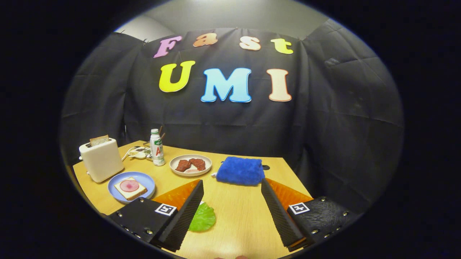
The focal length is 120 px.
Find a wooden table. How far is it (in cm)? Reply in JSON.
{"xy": [237, 216], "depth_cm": 24.8}
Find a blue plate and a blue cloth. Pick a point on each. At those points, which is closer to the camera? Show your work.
Blue plate: at (146, 179), depth ≈ 33.4 cm
Blue cloth: at (240, 171), depth ≈ 44.3 cm
Depths: 33.4 < 44.3
Closer: blue plate
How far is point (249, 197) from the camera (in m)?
0.34
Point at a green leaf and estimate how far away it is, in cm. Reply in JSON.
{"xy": [203, 217], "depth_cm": 21.7}
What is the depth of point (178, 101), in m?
0.78
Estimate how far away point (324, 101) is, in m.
0.62
